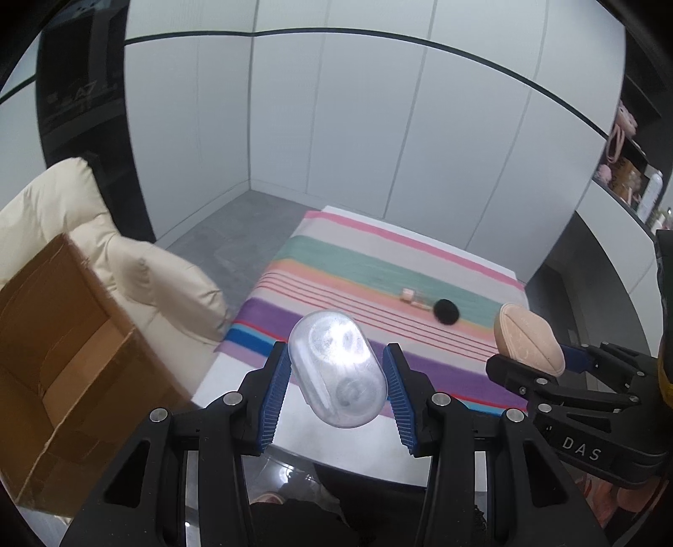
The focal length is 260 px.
Could you work out the distance between the spot at pixel <131, 225> and the spot at pixel <416, 84>? Measure in inches.
Answer:
54 inches
Depth estimate for the spot at pixel <439, 422>, please. Measure in inches.
Answer:
3 inches
Would you say the spot at pixel <221, 234> is behind the spot at pixel <131, 225>, depth-wise, from the camera's view? Reply YES or NO.
Answer:
YES
What depth would a depth sensor at the camera report for the spot at pixel <313, 167>? Measure in inches.
Answer:
52 inches
Which is nearer in depth, the spot at pixel <416, 84> or the spot at pixel <206, 397>?
Answer:
The spot at pixel <206, 397>
From this vantage point, how far off is the spot at pixel <435, 195>? Measure in inches.
Answer:
45 inches
Quick check: how far is the spot at pixel <313, 167> from the spot at pixel <206, 397>? Measure in inches.
Answer:
51 inches
If you measured straight from the spot at pixel <435, 195> to the spot at pixel <221, 234> with a ruler, what would you get? Measure in inches.
Answer:
43 inches
